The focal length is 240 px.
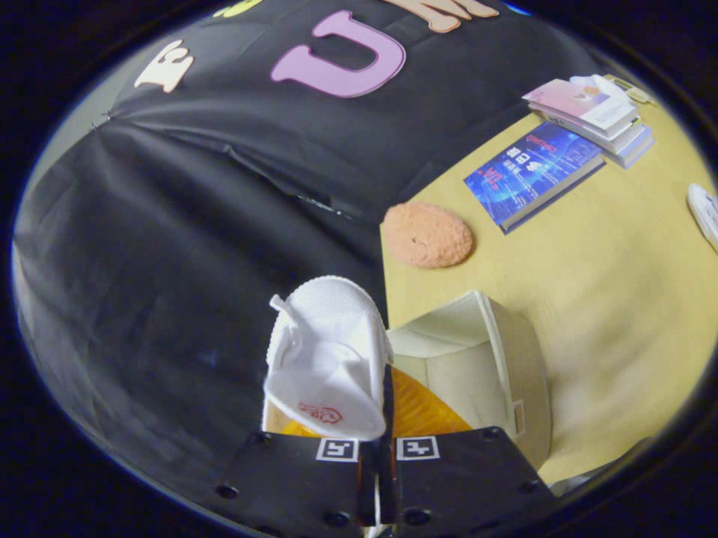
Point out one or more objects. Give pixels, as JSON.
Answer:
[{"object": "pale yellow wooden table", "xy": [610, 246]}, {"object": "white shoe", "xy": [326, 359]}]

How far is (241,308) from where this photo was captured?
48.7 centimetres

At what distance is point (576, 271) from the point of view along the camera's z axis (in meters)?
0.246

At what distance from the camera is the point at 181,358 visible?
13.82 inches

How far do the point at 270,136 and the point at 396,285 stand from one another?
0.602m

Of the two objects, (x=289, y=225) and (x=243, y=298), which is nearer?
(x=243, y=298)

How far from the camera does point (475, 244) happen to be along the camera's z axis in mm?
428

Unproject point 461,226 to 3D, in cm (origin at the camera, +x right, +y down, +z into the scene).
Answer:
(17.6, -8.8, 39.5)

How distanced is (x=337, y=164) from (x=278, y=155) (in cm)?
18.3

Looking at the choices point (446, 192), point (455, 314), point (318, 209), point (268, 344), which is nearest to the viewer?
point (455, 314)

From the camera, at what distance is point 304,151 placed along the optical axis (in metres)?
0.634

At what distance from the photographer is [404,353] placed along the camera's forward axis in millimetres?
364

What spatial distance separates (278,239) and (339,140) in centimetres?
36.9

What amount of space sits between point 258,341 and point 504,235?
1.773ft

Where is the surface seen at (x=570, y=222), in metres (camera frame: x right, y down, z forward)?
(0.328, -0.090, 0.273)

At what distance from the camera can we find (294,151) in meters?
0.629

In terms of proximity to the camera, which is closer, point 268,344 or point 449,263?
point 449,263

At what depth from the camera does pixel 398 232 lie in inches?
18.04
